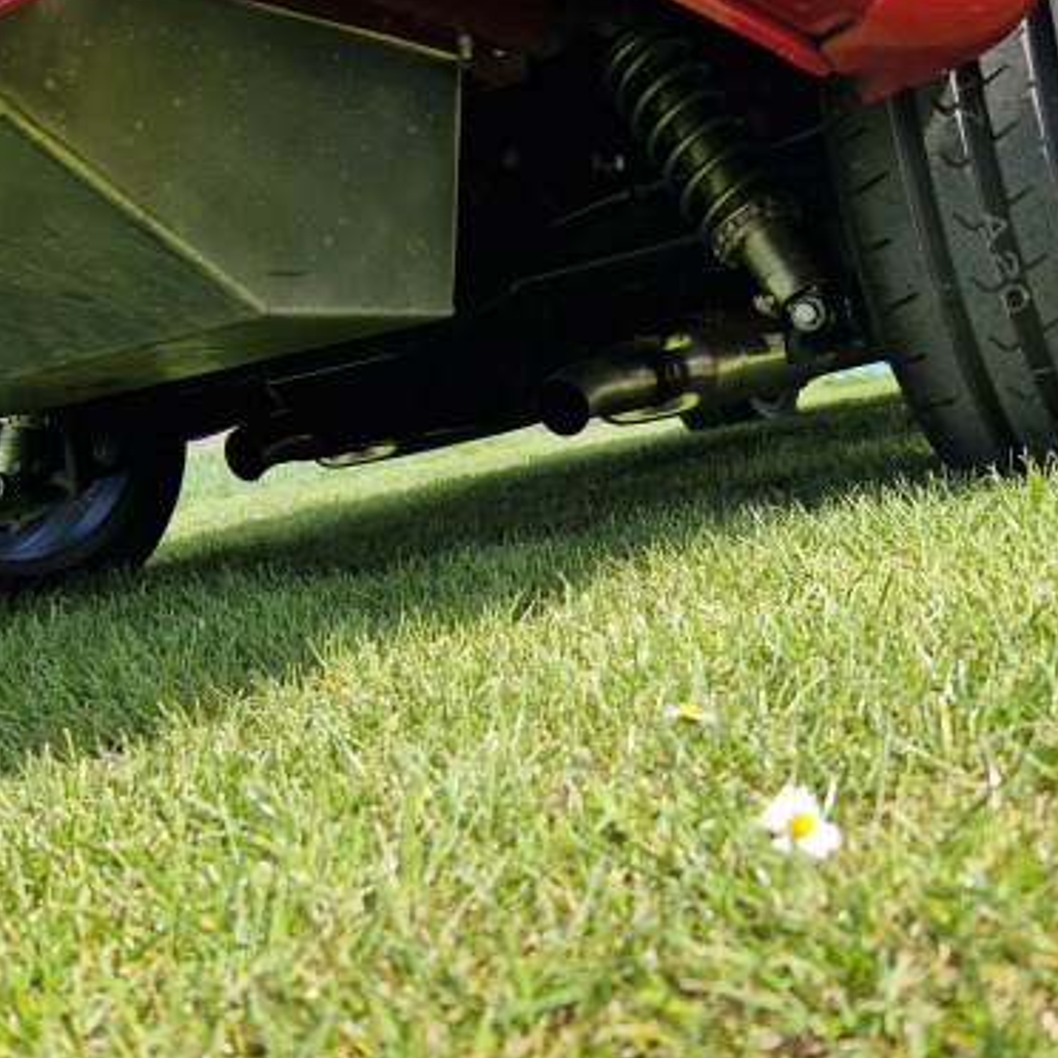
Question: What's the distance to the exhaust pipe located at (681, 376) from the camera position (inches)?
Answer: It's about 59 in away.

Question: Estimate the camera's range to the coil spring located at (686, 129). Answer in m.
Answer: The depth is 1.26 m.

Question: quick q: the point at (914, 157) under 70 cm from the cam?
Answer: No.

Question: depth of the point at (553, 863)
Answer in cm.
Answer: I'd estimate 75 cm.

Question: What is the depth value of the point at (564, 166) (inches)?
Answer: Around 59 in.

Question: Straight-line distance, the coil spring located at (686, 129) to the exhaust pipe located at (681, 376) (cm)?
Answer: Just about 30 cm.

